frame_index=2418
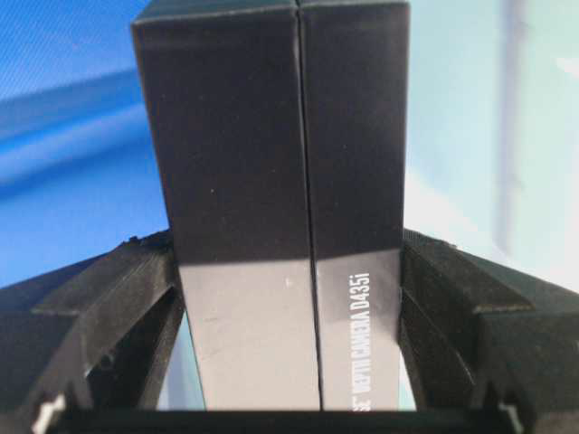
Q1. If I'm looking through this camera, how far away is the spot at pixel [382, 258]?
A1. Around 12.6 cm.

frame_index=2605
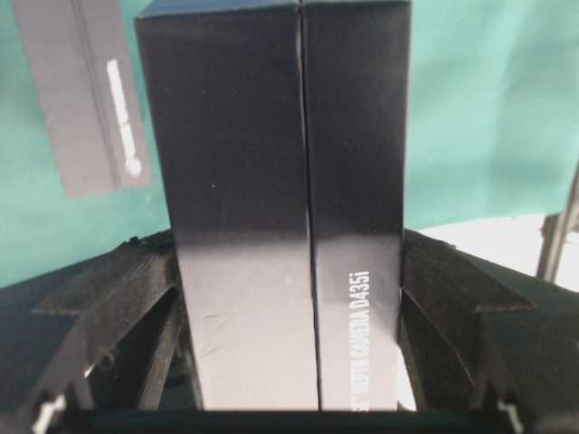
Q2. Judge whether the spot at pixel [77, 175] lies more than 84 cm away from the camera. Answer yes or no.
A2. No.

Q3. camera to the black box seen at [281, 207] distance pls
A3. Around 12.1 cm.

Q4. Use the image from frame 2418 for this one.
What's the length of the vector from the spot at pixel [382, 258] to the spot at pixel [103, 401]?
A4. Around 6.8 cm.

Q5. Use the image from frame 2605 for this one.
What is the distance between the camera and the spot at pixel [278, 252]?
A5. Around 12.6 cm.

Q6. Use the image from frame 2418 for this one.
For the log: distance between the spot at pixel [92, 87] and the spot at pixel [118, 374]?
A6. Around 15.5 cm.

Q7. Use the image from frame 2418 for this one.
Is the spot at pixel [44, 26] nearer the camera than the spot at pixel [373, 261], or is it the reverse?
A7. The spot at pixel [373, 261].

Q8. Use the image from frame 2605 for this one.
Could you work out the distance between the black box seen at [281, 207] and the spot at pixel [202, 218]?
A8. Around 1.7 cm.

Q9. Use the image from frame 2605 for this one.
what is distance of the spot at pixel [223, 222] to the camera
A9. Around 12.2 cm.

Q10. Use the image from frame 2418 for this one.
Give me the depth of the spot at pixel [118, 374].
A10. Around 12.9 cm.

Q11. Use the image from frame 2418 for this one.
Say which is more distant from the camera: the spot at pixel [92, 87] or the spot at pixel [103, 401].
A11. The spot at pixel [92, 87].

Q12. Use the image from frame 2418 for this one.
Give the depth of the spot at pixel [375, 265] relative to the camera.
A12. Around 12.7 cm.

